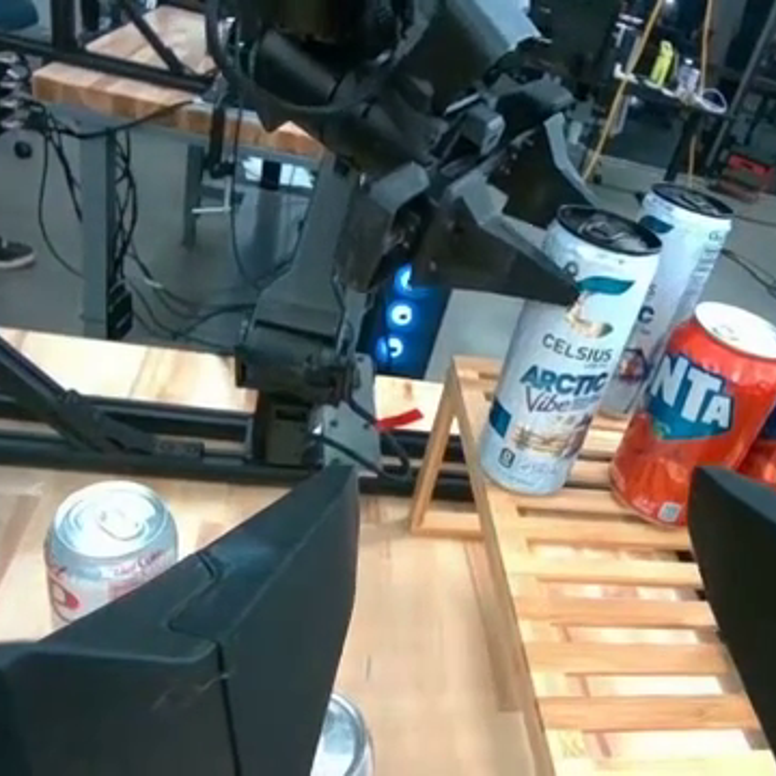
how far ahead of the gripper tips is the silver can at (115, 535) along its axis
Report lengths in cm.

21.6 centimetres

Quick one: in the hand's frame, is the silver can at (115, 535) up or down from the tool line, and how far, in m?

0.147 metres down

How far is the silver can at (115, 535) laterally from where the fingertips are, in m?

0.199 metres to the left

